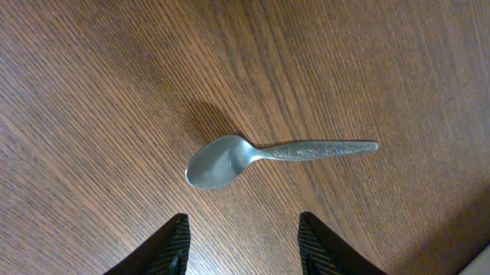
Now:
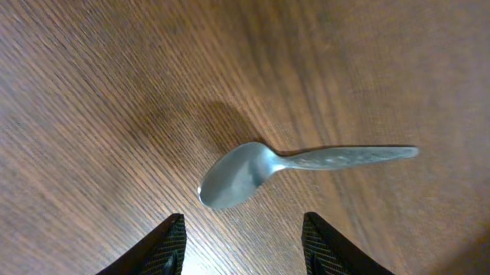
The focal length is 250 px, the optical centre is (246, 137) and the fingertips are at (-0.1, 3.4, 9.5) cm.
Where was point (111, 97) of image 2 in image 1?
[116, 98]
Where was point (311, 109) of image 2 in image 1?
[282, 108]
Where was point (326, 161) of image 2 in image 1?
[297, 153]
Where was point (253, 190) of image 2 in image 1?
[233, 177]
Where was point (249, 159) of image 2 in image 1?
[229, 149]
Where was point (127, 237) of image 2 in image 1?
[127, 217]
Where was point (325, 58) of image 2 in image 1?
[291, 66]
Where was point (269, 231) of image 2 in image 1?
[250, 214]
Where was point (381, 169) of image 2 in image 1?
[347, 161]
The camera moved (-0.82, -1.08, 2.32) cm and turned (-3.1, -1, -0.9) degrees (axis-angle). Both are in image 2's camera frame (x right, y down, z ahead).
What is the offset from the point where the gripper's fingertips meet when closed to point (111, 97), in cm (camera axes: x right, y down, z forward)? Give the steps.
Match in image 1: (116, 98)
Lens distortion: small
Without the rotation = (116, 98) rotated by (3.1, 1, 0.9) degrees = (121, 82)
Disparity in y = 82 − 97 = -15 px
Pixels from centre = 82 − 137 = -55 px
Depth = (focal length × move down − pixels from centre × move ahead) / disparity = (250 × (-1.08) − (-55) × 2.32) / (-15) = (-270 − (-127.6)) / (-15) = -142.4 / (-15) = 9.5 cm
Right of the camera = (x − centre x) × depth / focal length = (111 − 246) × 9.5 / 250 = -5.1 cm
Down from the camera = (y − centre y) × depth / focal length = (97 − 137) × 9.5 / 250 = -1.5 cm
Offset = (right, down, depth) − fingertips = (-5.1, -1.5, 9.5) − (-0.1, 3.4, 9.5) = (-5.0, -4.9, 0.0) cm
Would closing now pinch that exact spot? no
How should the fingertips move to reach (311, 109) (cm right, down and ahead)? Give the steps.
Match in image 1: (282, 108)
Lens distortion: small
Without the rotation = (282, 108) rotated by (3.1, 1, 0.9) degrees = (287, 95)
Disparity in x = 287 − 311 = -24 px
Pixels from centre = 287 − 246 = 41 px
Depth = (focal length × move right − pixels from centre × move ahead) / disparity = (250 × (-0.82) − 41 × 2.32) / (-24) = (-205 − 95.12) / (-24) = -300.12 / (-24) = 12.5 cm
Right of the camera = (x − centre x) × depth / focal length = (311 − 246) × 12.5 / 250 = 3.2 cm
Down from the camera = (y − centre y) × depth / focal length = (109 − 137) × 12.5 / 250 = -1.4 cm
Offset = (right, down, depth) − fingertips = (3.2, -1.4, 12.5) − (-0.1, 3.4, 9.5) = (3.3, -4.8, 3.0) cm
Would closing now pinch that exact spot? no
